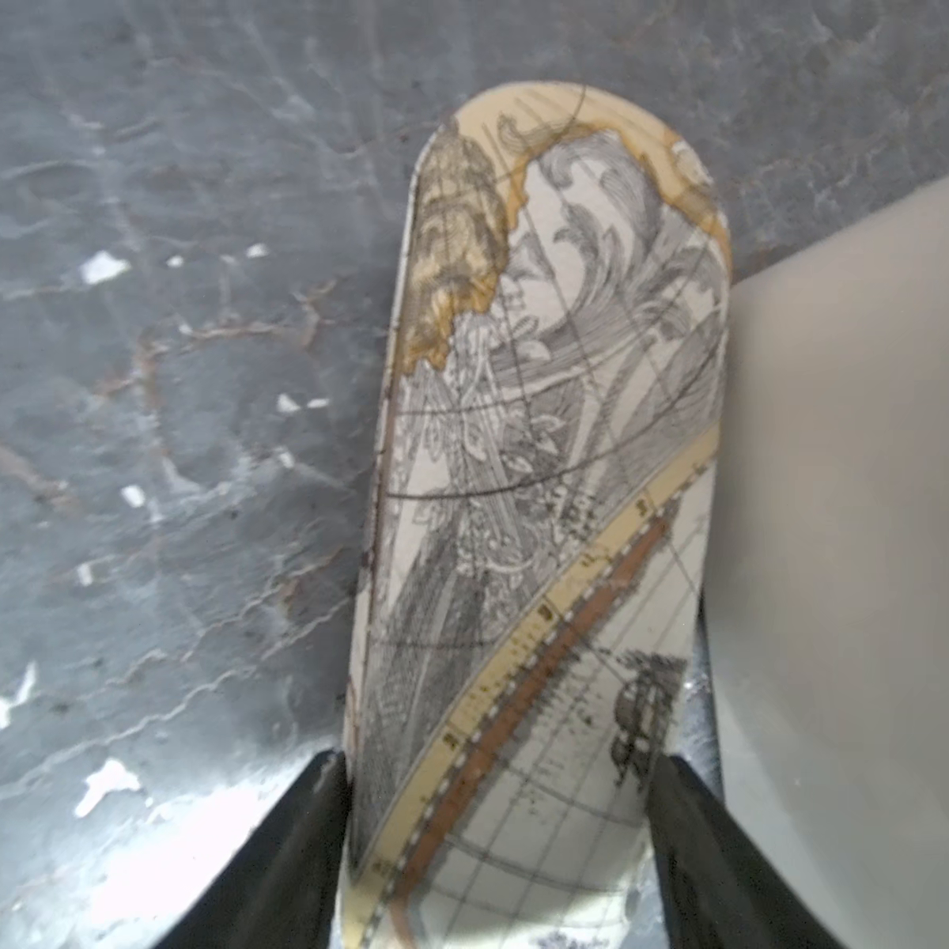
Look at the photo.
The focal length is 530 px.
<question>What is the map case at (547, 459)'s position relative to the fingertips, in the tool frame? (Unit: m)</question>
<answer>0.006 m right; 0.053 m up; 0.012 m forward</answer>
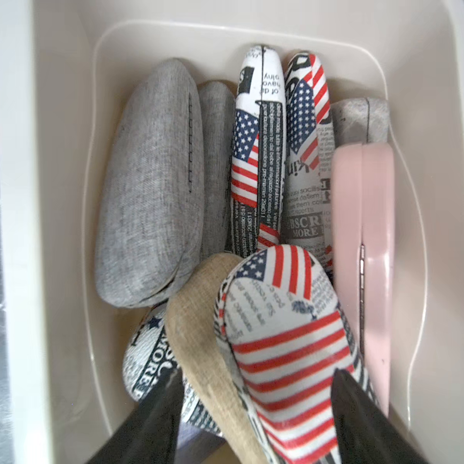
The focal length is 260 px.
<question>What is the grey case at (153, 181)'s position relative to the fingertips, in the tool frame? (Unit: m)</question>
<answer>0.051 m left; 0.054 m up; 0.055 m forward</answer>
